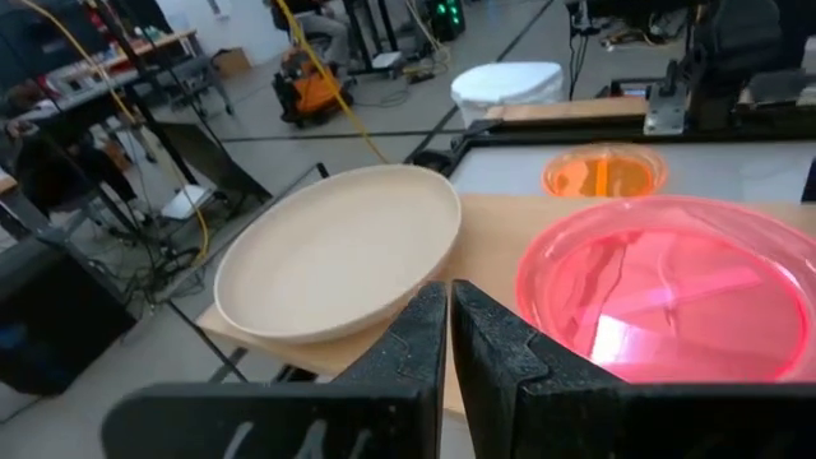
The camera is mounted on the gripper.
How much reach is still needed along the approach axis to get level with the hot pink plate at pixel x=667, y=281? Give it in inches.
~4.8 inches
How far should the hand move laterally to line up with the hot pink plate? Give it in inches.
Right 5.5 inches
